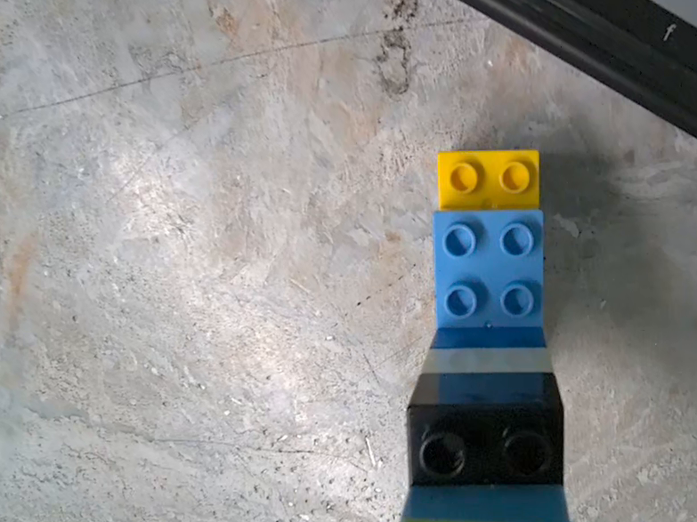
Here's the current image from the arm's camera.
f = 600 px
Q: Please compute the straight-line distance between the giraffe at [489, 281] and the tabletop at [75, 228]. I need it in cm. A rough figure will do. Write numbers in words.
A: Seventeen centimetres.
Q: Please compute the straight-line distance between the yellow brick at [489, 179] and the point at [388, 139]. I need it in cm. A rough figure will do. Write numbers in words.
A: Six centimetres.
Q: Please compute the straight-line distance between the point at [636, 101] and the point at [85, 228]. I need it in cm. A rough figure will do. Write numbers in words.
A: Twenty-one centimetres.
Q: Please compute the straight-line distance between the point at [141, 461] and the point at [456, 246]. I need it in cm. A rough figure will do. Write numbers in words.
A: Eighteen centimetres.
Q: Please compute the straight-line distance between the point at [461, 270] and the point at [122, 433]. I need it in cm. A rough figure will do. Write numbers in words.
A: Eighteen centimetres.
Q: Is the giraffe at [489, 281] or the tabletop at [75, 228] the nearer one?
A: The giraffe.
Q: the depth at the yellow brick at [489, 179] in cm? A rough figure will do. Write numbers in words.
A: Seventeen centimetres.
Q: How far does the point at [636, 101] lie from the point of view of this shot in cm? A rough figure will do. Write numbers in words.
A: Twenty centimetres.
